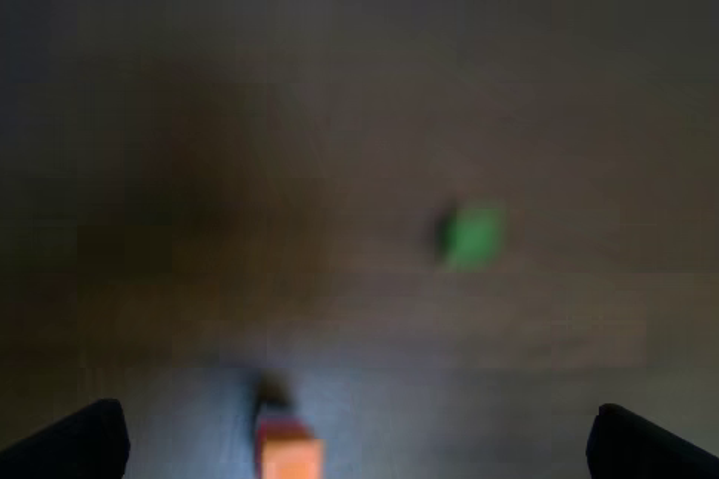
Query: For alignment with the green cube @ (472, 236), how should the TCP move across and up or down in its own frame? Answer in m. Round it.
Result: It's 0.06 m to the right and 0.05 m down.
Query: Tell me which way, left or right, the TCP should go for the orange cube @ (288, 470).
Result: Hmm, left.
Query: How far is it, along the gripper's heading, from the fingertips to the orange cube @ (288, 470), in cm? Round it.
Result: Roughly 9 cm.
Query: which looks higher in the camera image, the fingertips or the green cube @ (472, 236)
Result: In the camera image, the green cube @ (472, 236) appears higher than the fingertips.
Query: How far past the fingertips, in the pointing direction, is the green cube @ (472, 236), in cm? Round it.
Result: Approximately 21 cm.
